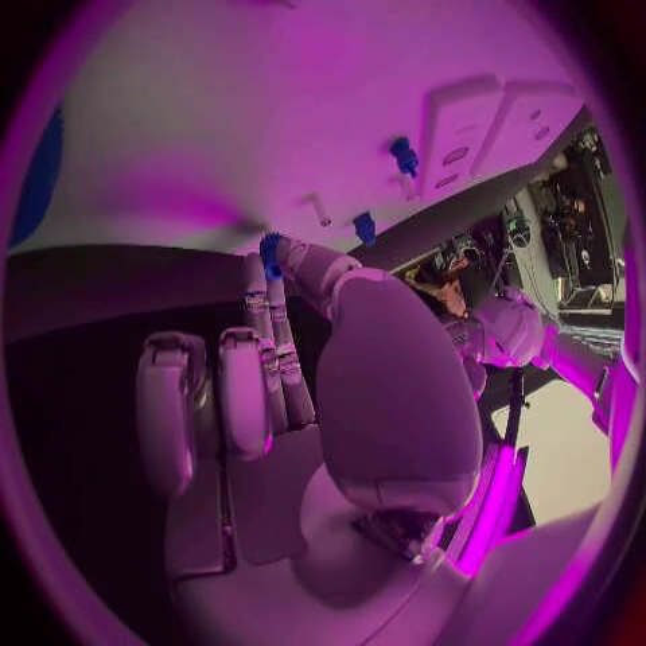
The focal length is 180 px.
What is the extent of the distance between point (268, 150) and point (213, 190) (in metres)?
0.034

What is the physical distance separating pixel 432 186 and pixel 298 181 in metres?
0.137

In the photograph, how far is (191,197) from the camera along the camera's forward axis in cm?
7.2

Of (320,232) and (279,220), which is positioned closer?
(279,220)

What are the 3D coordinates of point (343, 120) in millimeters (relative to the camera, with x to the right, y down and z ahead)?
(12, -79, 67)

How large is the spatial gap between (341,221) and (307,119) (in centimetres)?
11.3

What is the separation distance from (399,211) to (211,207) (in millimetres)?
200

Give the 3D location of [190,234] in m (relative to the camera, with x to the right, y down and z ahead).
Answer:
(-0.084, -0.046, 0.096)

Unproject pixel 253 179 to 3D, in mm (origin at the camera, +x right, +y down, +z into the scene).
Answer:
(-35, -62, 84)

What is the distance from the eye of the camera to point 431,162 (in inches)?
4.04

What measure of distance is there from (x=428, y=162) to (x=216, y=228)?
16.1 centimetres

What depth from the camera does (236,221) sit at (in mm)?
109

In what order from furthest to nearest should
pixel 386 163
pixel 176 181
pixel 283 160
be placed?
pixel 386 163, pixel 283 160, pixel 176 181

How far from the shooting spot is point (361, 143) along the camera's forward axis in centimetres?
8.4

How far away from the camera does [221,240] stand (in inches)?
4.71

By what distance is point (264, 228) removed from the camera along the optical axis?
5.18 inches

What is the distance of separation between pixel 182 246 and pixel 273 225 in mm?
71

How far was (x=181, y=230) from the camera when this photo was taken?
88 mm

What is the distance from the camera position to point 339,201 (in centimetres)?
13.7

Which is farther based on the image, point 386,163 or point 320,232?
point 320,232

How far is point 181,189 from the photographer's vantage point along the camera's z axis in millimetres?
64

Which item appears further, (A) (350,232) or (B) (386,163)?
(A) (350,232)

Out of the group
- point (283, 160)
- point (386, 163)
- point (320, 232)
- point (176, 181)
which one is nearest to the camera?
point (176, 181)
